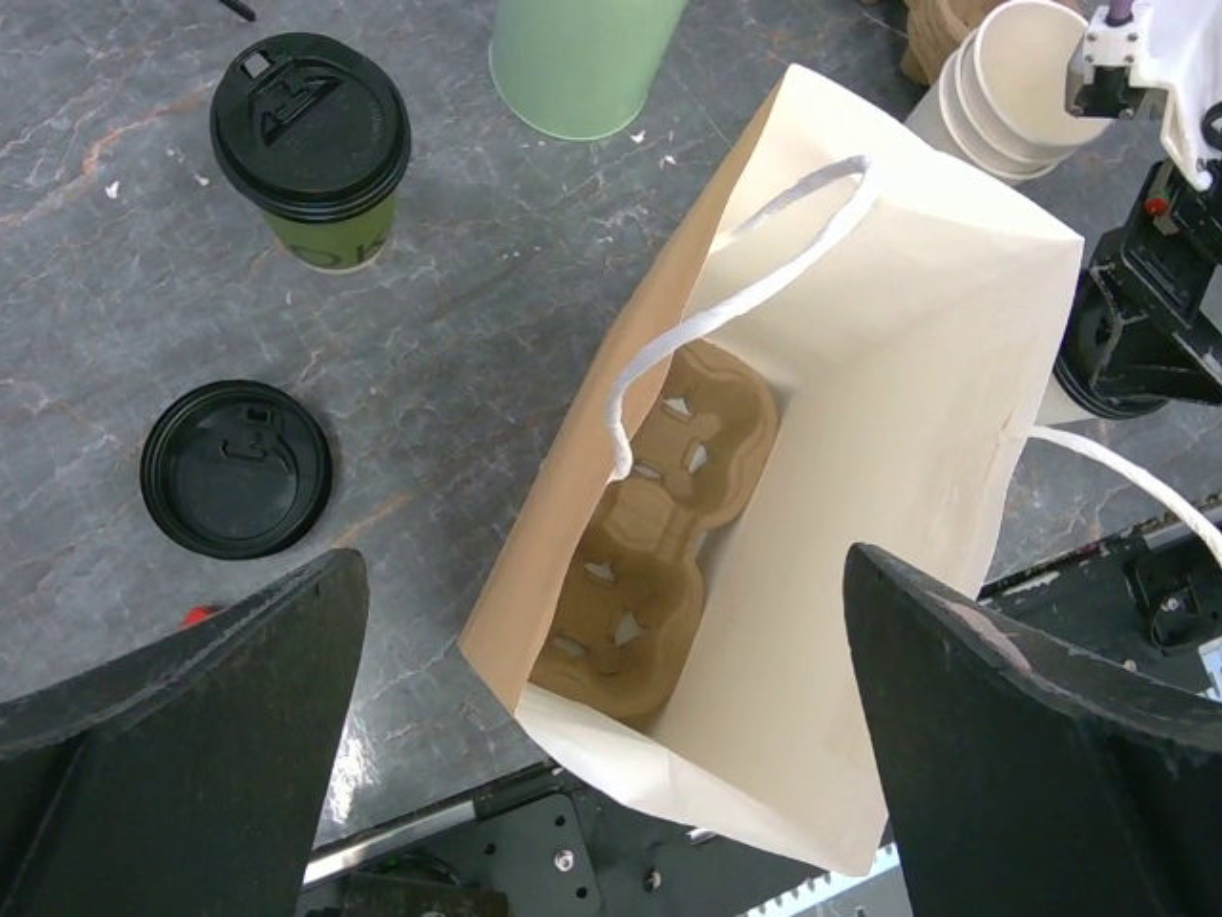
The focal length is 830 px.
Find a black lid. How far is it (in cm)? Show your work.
Position in the image: (237, 469)
Endpoints: (140, 469), (331, 469)
Size in pixels = 331 - 140 = 191 px
Actual size ≈ 9.4 cm
Depth = focal length * actual size / size in pixels = 830 * 9.4 / 191 = 40.8 cm
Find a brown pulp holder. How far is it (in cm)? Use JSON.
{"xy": [631, 602], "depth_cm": 47.6}
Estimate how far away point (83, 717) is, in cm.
7.5
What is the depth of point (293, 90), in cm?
37.6
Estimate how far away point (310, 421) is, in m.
0.436
